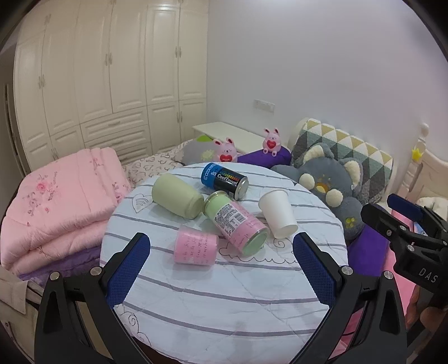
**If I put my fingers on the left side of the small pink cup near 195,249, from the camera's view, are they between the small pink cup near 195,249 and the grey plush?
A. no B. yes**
A. no

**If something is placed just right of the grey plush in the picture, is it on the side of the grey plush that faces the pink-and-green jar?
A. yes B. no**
B. no

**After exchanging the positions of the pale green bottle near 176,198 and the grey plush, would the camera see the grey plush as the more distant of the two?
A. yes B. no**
B. no

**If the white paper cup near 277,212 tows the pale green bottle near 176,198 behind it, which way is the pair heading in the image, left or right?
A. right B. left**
A. right

